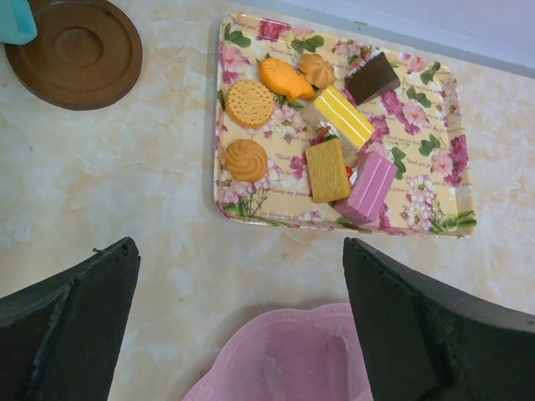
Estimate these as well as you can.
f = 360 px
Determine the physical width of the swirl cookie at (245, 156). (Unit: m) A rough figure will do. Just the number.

0.04

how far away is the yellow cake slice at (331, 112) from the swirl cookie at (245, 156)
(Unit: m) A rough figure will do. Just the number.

0.10

